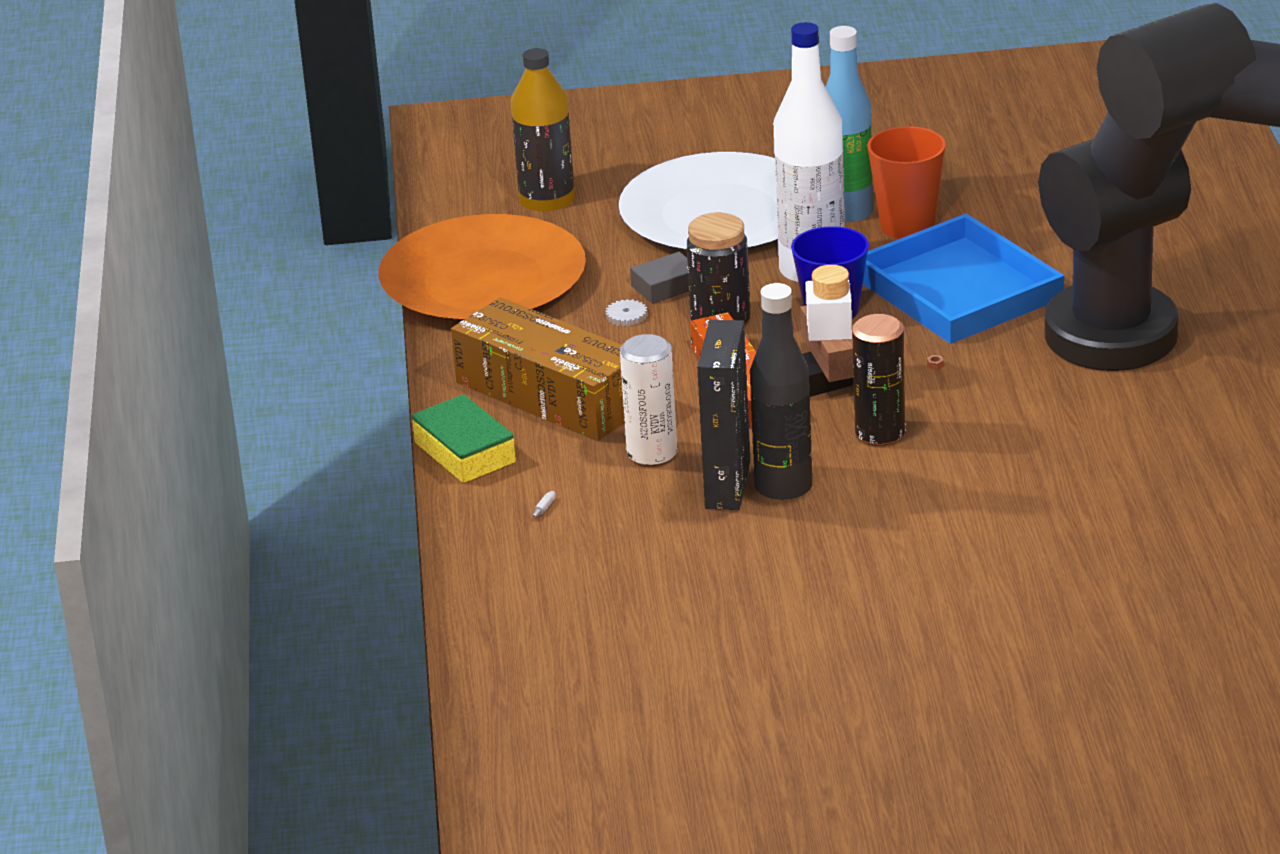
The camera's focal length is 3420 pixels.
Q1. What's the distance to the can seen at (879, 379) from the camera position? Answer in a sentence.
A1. The z-distance from the camera to the can seen at (879, 379) is 3.54 metres.

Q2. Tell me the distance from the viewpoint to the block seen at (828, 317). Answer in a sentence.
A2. The block seen at (828, 317) appears at a camera distance of 3.63 metres.

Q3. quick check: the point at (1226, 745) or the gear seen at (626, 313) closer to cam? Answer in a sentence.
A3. Weighing the point at (1226, 745) against the gear seen at (626, 313) for camera distance, the nearer is the point at (1226, 745).

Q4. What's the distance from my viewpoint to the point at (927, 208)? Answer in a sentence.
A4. The photo places the point at (927, 208) at a depth of 3.93 metres.

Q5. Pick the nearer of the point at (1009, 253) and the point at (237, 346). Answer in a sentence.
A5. Between the point at (1009, 253) and the point at (237, 346), the lens is nearest to the point at (1009, 253).

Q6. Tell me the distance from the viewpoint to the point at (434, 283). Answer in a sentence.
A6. The depth of the point at (434, 283) is 3.91 metres.

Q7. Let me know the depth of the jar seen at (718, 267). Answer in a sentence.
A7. The jar seen at (718, 267) lies at roughly 3.74 metres from the camera.

